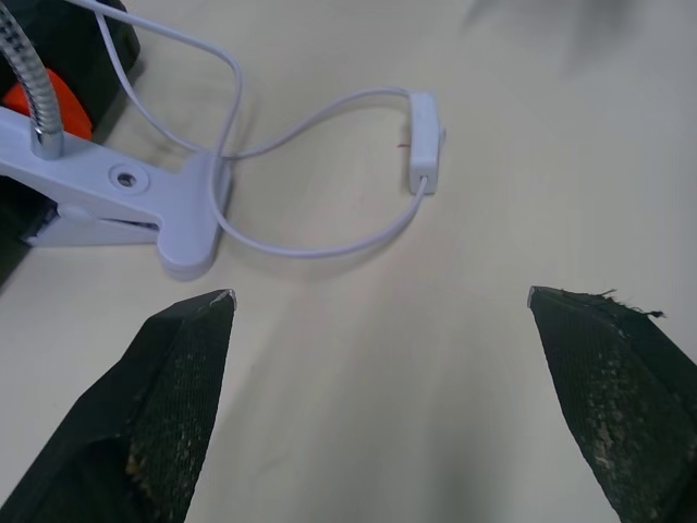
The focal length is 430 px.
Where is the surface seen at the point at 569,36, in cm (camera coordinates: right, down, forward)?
(15.2, -15.6, 29.1)

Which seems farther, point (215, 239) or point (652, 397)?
point (215, 239)

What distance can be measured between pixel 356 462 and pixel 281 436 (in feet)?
0.102

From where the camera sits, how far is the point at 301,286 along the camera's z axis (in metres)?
0.206

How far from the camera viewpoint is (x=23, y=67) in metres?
0.153

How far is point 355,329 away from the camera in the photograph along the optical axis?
19.2cm

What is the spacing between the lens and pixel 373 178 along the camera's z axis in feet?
0.783

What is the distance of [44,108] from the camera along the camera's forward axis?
6.72 inches

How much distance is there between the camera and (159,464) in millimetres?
63

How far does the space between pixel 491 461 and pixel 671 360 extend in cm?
10.8

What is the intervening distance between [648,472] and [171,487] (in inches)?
2.88

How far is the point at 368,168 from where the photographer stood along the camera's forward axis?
0.243m

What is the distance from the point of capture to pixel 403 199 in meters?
0.229

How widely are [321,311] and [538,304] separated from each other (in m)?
0.115

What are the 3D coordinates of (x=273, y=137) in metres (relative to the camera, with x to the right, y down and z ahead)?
(-0.046, -0.078, 0.265)

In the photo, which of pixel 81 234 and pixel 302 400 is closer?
pixel 302 400

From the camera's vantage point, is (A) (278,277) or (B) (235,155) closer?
(A) (278,277)

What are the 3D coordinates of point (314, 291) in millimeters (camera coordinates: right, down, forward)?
(-16, 13, 204)

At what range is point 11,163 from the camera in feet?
0.599

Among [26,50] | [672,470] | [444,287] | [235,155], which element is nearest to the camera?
[672,470]

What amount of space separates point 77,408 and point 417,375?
137mm

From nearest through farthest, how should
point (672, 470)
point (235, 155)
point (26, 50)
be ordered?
point (672, 470) → point (26, 50) → point (235, 155)

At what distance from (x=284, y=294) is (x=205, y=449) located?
0.124 m
